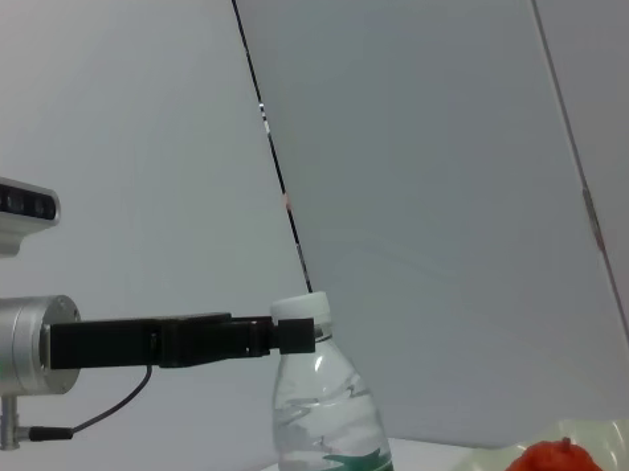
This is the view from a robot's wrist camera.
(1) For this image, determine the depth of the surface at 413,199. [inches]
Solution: 30.6 inches
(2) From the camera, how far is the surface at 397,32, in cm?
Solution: 74.6 centimeters
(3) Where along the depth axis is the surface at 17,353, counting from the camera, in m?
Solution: 0.406 meters
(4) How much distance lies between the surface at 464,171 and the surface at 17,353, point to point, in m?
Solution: 0.436 meters
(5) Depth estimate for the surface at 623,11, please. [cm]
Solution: 56.0 centimeters
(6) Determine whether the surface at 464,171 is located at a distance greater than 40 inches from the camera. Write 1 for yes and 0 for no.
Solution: 0
